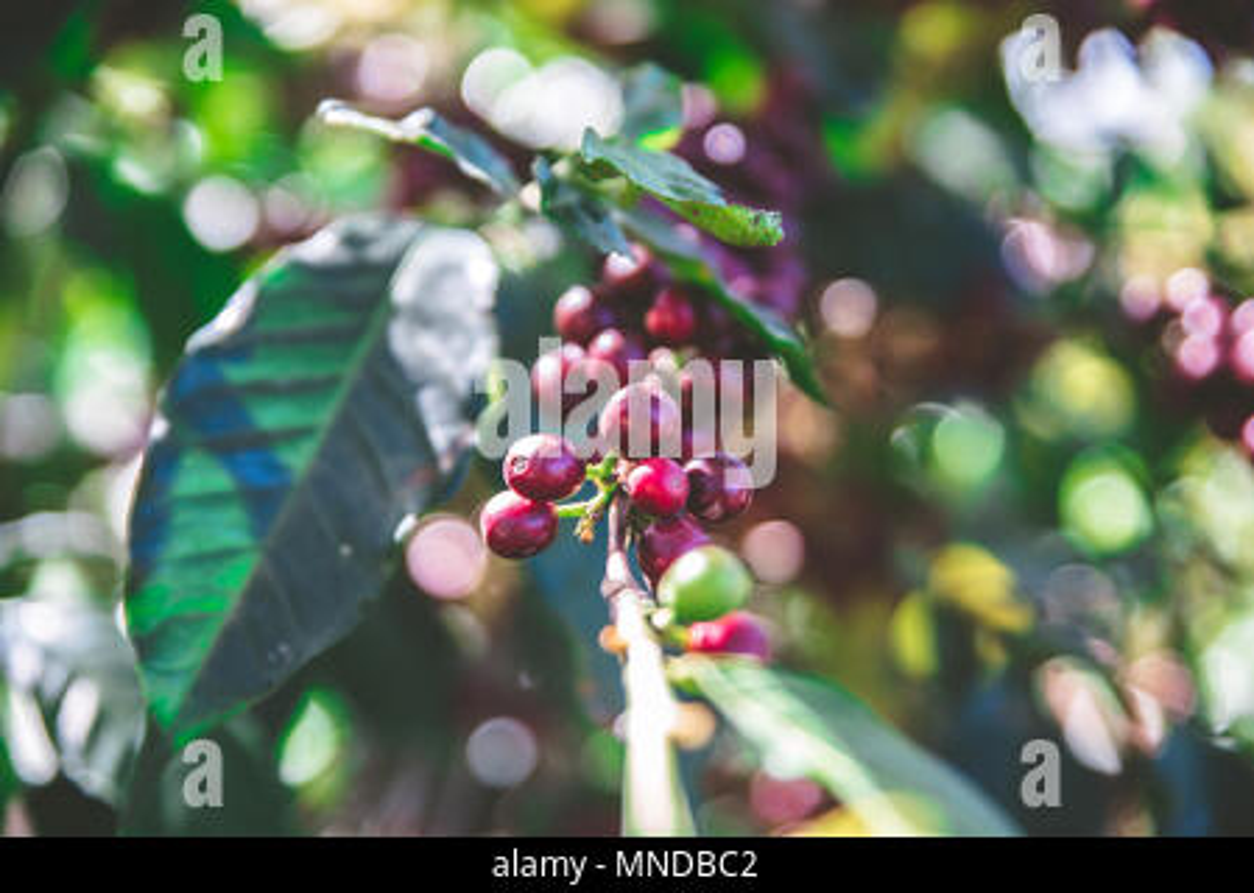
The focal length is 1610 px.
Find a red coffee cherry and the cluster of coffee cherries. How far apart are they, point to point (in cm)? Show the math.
Red coffee cherry: pixel (730, 637), depth ~ 26.6 cm
Cluster of coffee cherries: pixel (638, 447), depth ~ 26.7 cm
Gap in the image plane ~ 3.5 cm
Depth gap = 26.7 - 26.6 = 0.1 cm
Total distance = sqrt(gap in the image plane**2 + depth gap**2) = sqrt(3.5**2 + 0.1**2) = 3.5 cm
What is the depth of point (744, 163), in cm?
39.4
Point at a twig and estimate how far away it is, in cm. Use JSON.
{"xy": [643, 704], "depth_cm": 23.0}
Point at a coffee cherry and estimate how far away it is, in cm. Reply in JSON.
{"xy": [705, 584], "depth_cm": 23.2}
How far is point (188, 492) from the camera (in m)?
0.284
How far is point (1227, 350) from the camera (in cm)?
39.4
